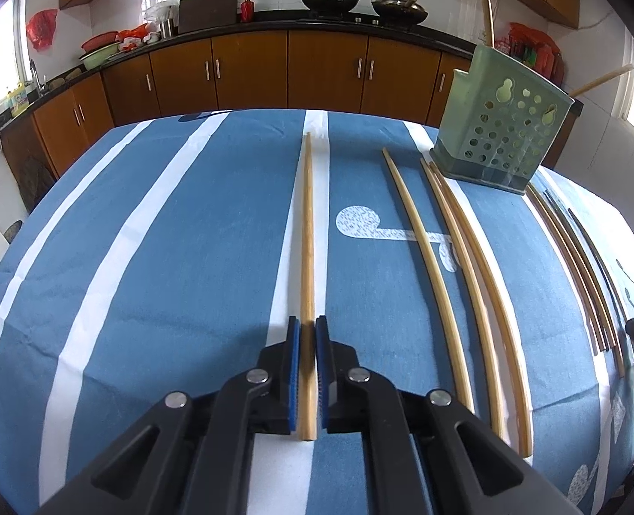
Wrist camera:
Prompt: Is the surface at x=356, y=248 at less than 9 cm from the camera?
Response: no

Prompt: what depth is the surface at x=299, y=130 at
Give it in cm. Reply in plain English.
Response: The z-distance from the camera to the surface at x=299, y=130 is 27.3 cm.

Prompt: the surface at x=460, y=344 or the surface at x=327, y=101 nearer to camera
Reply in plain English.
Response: From the camera's viewpoint, the closer of the surface at x=460, y=344 and the surface at x=327, y=101 is the surface at x=460, y=344.

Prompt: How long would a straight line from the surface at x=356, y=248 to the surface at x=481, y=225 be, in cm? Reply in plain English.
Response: The straight-line distance between the surface at x=356, y=248 and the surface at x=481, y=225 is 12.3 cm.

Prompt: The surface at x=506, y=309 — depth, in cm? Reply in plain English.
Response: From the lens, the surface at x=506, y=309 is about 14.3 cm away.

